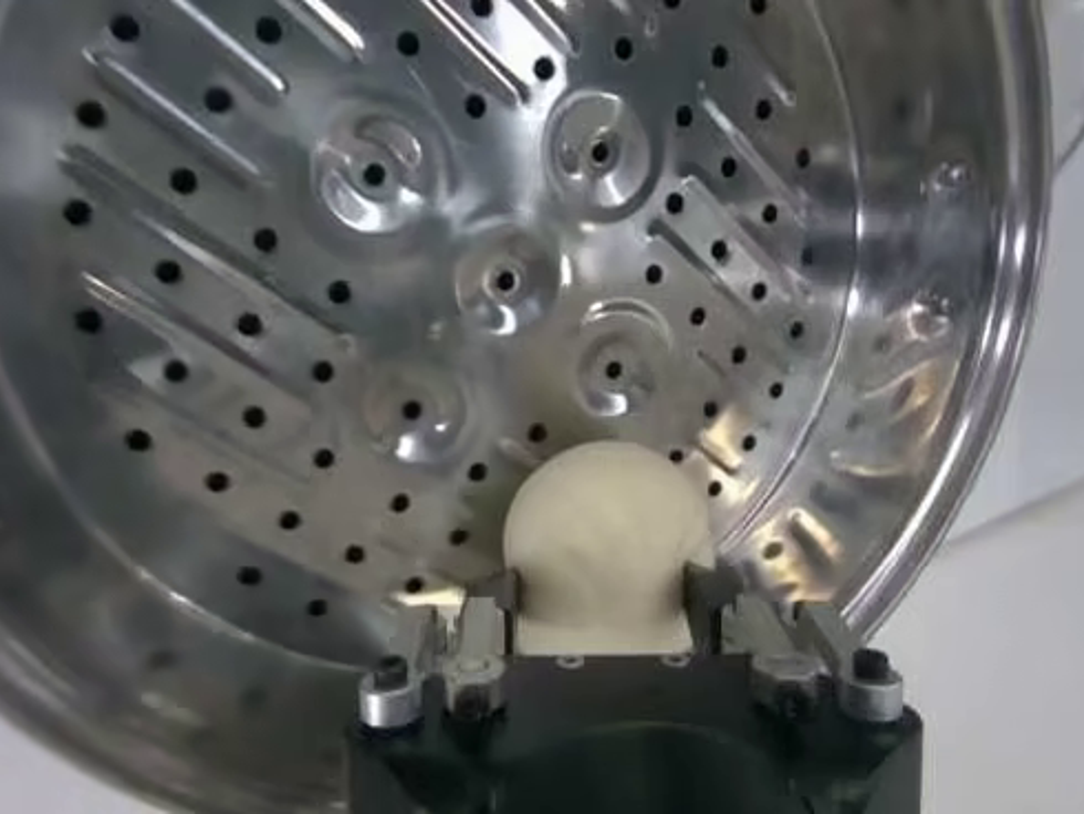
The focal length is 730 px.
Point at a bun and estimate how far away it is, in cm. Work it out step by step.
Pixel: (607, 543)
Edges: (503, 547), (709, 547)
Apparent size = 709 - 503 = 206 px
Actual size ≈ 6.8 cm
Distance = focal length × actual size / apparent size = 730 × 6.8 / 206 = 24.1 cm
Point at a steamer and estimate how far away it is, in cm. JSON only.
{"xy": [255, 332], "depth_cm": 21.2}
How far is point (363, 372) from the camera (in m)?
0.226
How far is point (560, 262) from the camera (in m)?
0.238
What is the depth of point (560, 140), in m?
0.228
